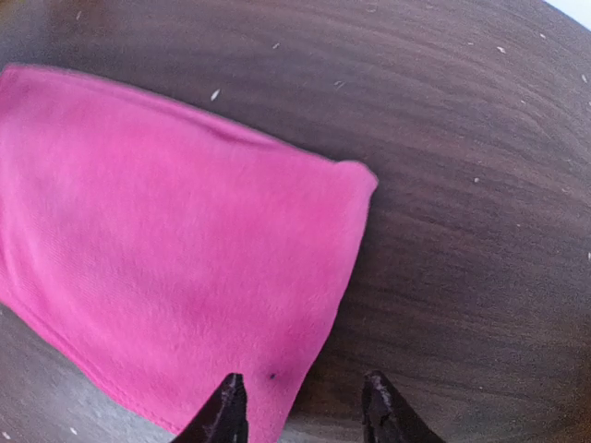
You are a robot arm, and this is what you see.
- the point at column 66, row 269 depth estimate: 12.7 cm.
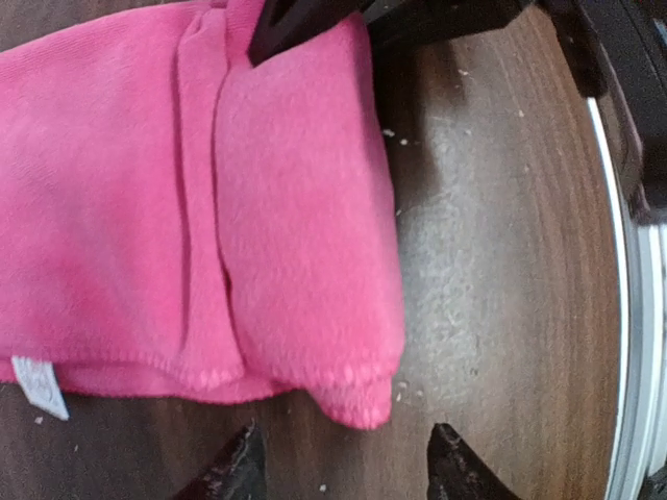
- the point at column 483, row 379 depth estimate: 13.2 cm.
